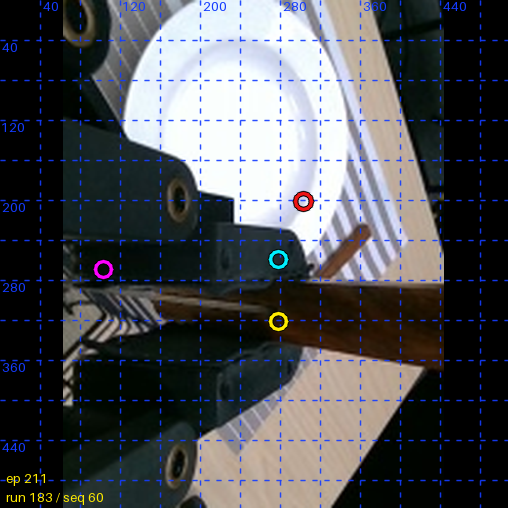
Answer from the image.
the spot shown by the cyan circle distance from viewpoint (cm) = 10
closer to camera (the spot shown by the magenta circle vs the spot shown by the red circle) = spot shown by the magenta circle
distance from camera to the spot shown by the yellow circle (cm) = 9
